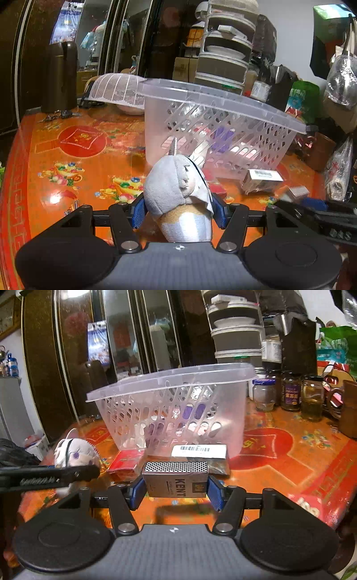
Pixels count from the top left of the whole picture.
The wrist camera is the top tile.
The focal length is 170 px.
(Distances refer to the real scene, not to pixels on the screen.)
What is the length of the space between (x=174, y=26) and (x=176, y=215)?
1558mm

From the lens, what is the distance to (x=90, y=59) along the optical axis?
59.86 inches

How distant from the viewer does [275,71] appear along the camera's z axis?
48.6 centimetres

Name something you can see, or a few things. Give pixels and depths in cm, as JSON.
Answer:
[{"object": "basket", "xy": [219, 125], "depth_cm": 21.5}, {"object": "plush", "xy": [178, 190], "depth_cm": 11.0}, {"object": "table", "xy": [67, 156], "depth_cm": 25.3}]

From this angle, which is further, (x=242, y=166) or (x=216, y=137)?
(x=242, y=166)

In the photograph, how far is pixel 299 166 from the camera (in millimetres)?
393

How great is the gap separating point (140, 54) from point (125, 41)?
4.265ft

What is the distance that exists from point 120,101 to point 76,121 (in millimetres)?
144

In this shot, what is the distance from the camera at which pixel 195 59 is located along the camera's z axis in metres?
1.203

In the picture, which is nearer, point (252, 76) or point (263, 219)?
point (263, 219)

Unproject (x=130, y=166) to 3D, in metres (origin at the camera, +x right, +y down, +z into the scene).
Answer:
(-0.079, 0.013, 0.265)

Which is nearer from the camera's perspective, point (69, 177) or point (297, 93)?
point (69, 177)

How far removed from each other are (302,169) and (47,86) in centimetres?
86.1

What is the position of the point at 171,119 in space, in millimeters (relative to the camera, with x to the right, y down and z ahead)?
(-9, -51, 213)

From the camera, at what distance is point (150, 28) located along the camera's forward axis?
0.981m

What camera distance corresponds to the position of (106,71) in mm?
977

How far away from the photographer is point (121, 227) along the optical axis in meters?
0.072

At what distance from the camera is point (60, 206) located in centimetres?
16.0
